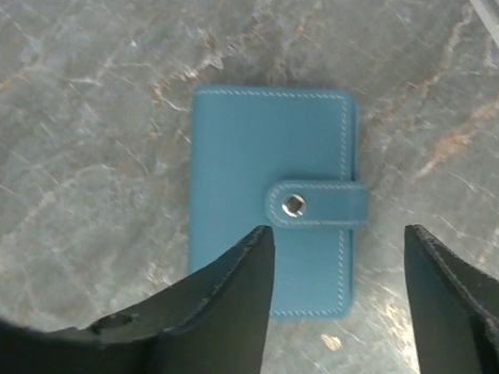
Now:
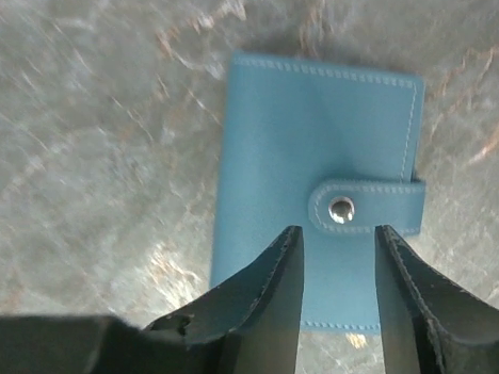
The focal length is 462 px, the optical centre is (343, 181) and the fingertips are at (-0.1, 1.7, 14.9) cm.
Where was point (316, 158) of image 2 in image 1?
[267, 164]
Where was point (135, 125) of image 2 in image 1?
[133, 160]
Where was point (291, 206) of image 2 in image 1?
[250, 207]
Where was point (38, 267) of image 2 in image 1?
[47, 289]
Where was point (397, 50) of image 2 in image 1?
[348, 86]
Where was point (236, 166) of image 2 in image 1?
[202, 179]
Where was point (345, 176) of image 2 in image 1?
[294, 176]
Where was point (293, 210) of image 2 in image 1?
[253, 210]
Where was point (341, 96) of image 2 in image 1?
[284, 111]
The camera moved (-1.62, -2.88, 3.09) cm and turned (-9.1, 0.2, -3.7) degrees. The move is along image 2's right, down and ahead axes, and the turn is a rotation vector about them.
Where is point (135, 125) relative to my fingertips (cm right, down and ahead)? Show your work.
In image 1: (133, 160)
Lens distortion: small
Without the rotation = (133, 160) rotated by (9.1, -0.2, 3.7) degrees = (131, 71)
Shift in y = 71 - 125 = -54 px
Pixels from centre = 71 - 181 = -110 px
Depth = (focal length * move down - pixels from centre * move ahead) / shift = (462 * (-2.88) - (-110) * 3.09) / (-54) = (-1330.56 - (-339.9)) / (-54) = -990.66 / (-54) = 18.3 cm
Right of the camera = (x - centre x) * depth / focal length = (135 - 343) * 18.3 / 462 = -8.2 cm
Down from the camera = (y - centre y) * depth / focal length = (125 - 181) * 18.3 / 462 = -2.2 cm
Offset = (right, down, depth) - fingertips = (-8.2, -2.2, 18.3) - (-0.1, 1.7, 14.9) = (-8.1, -3.9, 3.4) cm
Between the fingers? no
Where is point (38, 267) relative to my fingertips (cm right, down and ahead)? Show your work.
In image 1: (47, 289)
Lens distortion: small
Without the rotation = (47, 289) rotated by (9.1, -0.2, 3.7) degrees = (47, 195)
Shift in y = 195 - 267 = -72 px
Pixels from centre = 195 - 181 = 14 px
Depth = (focal length * move down - pixels from centre * move ahead) / shift = (462 * (-2.88) - 14 * 3.09) / (-72) = (-1330.56 - 43.26) / (-72) = -1373.82 / (-72) = 19.1 cm
Right of the camera ≈ -12.8 cm
Down from the camera ≈ 3.6 cm
Offset = (right, down, depth) - fingertips = (-12.8, 3.6, 19.1) - (-0.1, 1.7, 14.9) = (-12.7, 1.9, 4.2) cm
Between the fingers? no
